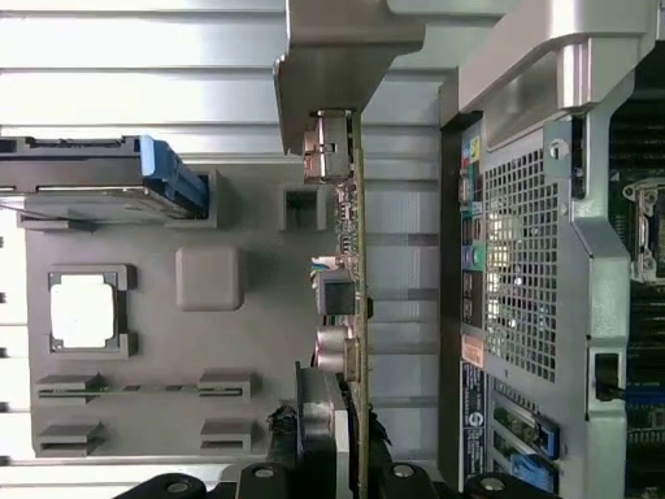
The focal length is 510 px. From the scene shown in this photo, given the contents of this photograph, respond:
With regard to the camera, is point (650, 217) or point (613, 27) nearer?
point (613, 27)

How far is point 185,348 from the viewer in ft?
1.17

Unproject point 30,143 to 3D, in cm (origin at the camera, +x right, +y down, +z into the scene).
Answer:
(-12.5, -4.4, 20.6)

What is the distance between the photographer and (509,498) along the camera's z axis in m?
0.10

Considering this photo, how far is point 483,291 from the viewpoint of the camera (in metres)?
0.32

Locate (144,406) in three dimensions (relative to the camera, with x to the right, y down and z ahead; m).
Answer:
(-0.133, 0.111, 0.350)

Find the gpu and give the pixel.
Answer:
[352, 260]

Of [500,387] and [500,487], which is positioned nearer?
[500,487]

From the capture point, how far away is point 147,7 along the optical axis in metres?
0.36

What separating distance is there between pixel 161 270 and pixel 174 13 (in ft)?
0.60

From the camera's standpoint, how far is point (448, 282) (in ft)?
1.19

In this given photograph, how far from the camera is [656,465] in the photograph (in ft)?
1.21

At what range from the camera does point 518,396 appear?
0.905 feet

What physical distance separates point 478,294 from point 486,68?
135 millimetres

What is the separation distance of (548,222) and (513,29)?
9.2 cm

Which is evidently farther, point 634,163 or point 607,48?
point 634,163

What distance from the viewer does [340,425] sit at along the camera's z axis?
0.12 meters

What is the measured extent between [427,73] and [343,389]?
0.30m
